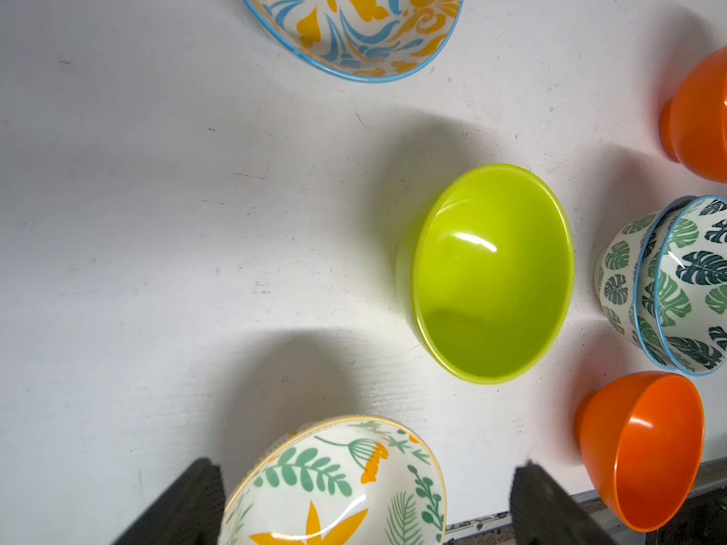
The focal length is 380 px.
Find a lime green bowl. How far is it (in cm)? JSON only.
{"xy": [491, 267], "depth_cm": 24.9}
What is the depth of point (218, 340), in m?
0.202
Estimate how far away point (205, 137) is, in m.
0.193
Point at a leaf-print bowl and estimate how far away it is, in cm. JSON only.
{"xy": [701, 275], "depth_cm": 30.7}
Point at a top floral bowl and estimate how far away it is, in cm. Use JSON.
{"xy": [356, 0], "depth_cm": 21.3}
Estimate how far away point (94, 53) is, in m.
0.172
